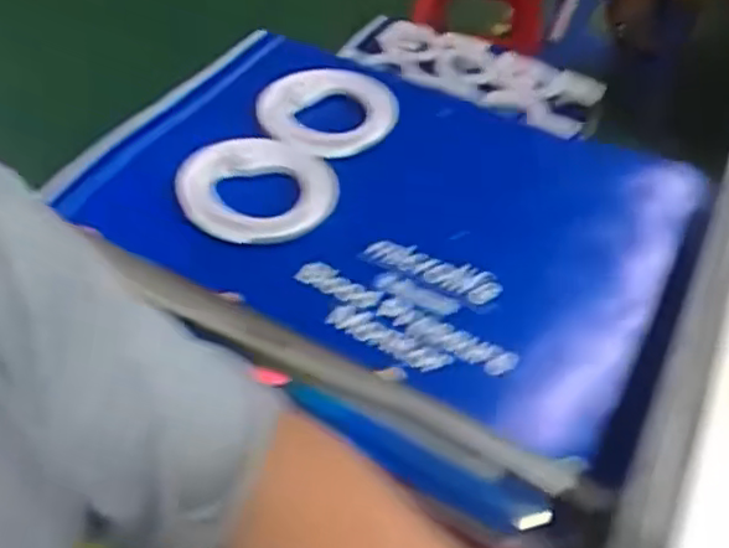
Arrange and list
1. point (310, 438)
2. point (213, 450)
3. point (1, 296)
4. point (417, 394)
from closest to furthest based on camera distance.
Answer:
1. point (1, 296)
2. point (213, 450)
3. point (310, 438)
4. point (417, 394)

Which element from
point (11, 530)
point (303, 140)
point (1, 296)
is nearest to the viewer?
point (1, 296)

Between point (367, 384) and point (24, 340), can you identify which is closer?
point (24, 340)

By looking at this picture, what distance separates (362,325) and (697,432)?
25.8 cm

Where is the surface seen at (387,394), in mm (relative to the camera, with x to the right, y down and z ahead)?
(18, 97, 625)

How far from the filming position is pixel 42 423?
28.1 centimetres

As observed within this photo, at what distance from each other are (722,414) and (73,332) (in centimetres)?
44.4

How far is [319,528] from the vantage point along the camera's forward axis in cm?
40.0

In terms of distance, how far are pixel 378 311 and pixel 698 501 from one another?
10.66 inches

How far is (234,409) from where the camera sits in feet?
1.25

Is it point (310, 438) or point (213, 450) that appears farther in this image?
point (310, 438)

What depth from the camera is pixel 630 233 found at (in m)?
0.76

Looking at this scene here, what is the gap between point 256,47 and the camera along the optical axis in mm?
847

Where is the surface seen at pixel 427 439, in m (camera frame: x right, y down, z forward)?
(0.051, 0.134, 0.635)

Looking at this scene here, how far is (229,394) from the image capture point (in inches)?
14.97

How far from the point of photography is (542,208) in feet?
2.52

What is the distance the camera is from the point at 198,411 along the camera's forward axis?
1.181 feet

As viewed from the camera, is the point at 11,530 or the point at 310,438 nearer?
the point at 11,530

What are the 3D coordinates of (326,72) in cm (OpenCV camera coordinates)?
(-4.0, -21.3, 82.6)

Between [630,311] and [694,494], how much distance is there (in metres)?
0.20

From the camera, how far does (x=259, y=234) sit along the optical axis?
2.178ft

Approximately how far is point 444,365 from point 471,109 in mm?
322

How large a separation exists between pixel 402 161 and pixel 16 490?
586 millimetres
